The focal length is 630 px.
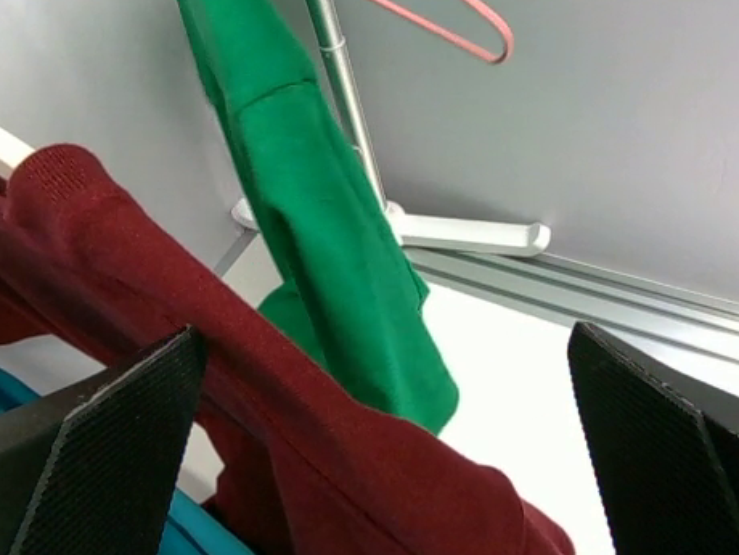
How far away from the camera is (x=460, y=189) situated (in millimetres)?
687

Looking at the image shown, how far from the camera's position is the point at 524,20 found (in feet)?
1.607

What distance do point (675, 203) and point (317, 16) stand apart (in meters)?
0.348

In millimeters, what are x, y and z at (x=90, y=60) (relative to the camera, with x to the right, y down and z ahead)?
(-250, -195, 565)

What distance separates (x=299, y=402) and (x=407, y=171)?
0.590 meters

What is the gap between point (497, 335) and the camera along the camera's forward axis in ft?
1.963

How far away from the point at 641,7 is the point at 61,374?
0.603 metres

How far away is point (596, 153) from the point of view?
549 mm

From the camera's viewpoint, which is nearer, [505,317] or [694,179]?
[694,179]

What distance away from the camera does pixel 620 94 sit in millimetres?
491

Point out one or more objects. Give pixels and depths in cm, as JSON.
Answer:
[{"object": "maroon shirt", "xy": [273, 420], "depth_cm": 15.0}]

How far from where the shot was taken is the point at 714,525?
8.2 centimetres

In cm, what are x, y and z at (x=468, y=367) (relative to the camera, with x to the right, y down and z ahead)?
(9.2, 8.3, 58.4)

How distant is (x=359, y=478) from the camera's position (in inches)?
5.64

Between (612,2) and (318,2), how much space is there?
222 millimetres

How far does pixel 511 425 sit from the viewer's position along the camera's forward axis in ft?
1.771

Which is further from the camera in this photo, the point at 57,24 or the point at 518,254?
the point at 518,254

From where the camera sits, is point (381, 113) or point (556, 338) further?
point (381, 113)
